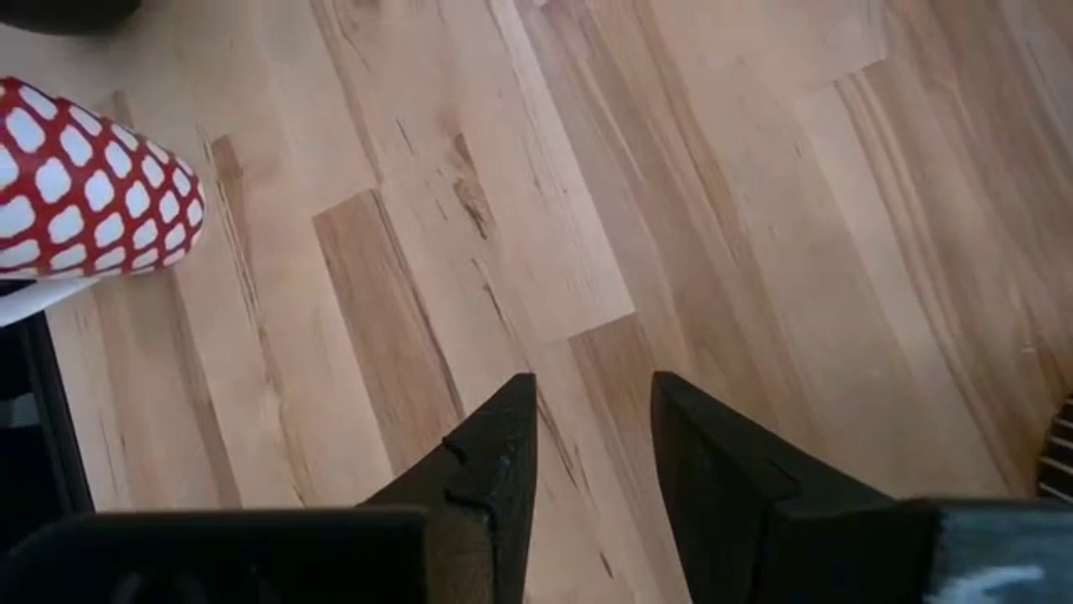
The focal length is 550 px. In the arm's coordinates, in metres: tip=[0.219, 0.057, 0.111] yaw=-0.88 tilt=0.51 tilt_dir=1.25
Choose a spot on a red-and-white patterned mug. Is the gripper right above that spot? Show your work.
Red-and-white patterned mug: pixel (103, 195)
Where the gripper would land: (660, 368)
Offset right in the picture ≈ -0.223 m
Offset up in the picture ≈ 0.071 m
Picture right, in the arm's axes = (cos(yaw), sin(yaw)) = (cos(-0.88), sin(-0.88)) = (0.637, -0.771)
Picture up, in the arm's axes = (-sin(yaw), cos(yaw)) = (0.771, 0.637)
Move = offset right × picture right + offset up × picture up = -0.223 × (0.637, -0.771) + 0.071 × (0.771, 0.637) = (-0.087, 0.217) m
New position = tip + move = (0.219, 0.057) + (-0.087, 0.217) = (0.132, 0.274) m
Length of the move = √((-0.087)² + 0.217²) = 0.234 m
Lined up (within 0.02 m)? 0.234 ≥ 0.02, so no
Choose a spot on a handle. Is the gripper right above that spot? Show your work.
Handle: pixel (24, 302)
Where the gripper would land: (660, 368)
Offset right in the picture ≈ -0.283 m
Offset up in the picture ≈ 0.028 m
Picture right, in the arm's axes = (cos(yaw), sin(yaw)) = (cos(-0.88), sin(-0.88)) = (0.637, -0.771)
Picture up, in the arm's axes = (-sin(yaw), cos(yaw)) = (0.771, 0.637)
Move = offset right × picture right + offset up × picture up = -0.283 × (0.637, -0.771) + 0.028 × (0.771, 0.637) = (-0.159, 0.236) m
New position = tip + move = (0.219, 0.057) + (-0.159, 0.236) = (0.060, 0.293) m
Length of the move = √((-0.159)² + 0.236²) = 0.285 m
Lined up (within 0.02 m)? 0.285 ≥ 0.02, so no
